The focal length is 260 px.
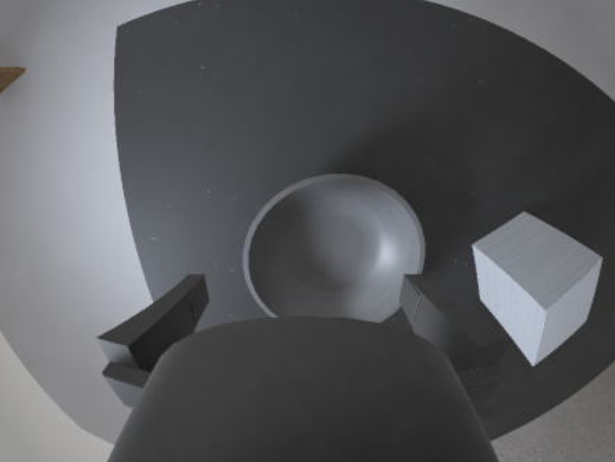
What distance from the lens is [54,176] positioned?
2.736 feet

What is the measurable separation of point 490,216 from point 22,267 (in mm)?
2484

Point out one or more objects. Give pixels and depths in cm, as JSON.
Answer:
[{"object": "block", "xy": [536, 283], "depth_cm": 10.6}, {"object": "bowl", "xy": [333, 249], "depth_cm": 16.5}]

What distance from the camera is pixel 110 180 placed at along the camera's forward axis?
86.5 centimetres

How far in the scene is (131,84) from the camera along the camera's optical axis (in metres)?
0.123

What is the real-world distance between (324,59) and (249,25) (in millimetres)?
50

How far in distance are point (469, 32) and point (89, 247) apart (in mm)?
1528

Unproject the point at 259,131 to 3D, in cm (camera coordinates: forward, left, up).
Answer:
(14.0, 2.8, 5.8)

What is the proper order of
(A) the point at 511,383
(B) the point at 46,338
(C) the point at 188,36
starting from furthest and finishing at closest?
(B) the point at 46,338 > (A) the point at 511,383 > (C) the point at 188,36

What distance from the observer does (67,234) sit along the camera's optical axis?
95.6 centimetres

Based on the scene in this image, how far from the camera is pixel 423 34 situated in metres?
0.115

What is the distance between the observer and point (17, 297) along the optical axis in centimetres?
117.8

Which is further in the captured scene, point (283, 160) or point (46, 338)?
point (46, 338)

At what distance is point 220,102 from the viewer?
0.435 ft

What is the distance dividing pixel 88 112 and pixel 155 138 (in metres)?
1.147

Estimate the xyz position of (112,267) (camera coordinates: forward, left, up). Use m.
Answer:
(1.029, 0.995, -0.186)

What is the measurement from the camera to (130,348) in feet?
0.168

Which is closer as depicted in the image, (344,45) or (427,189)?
(344,45)
